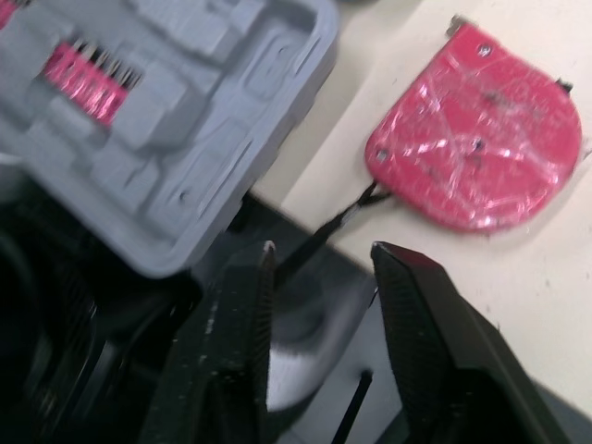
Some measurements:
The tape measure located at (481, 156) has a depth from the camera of 120 mm.
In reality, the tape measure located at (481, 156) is 60 mm wide.
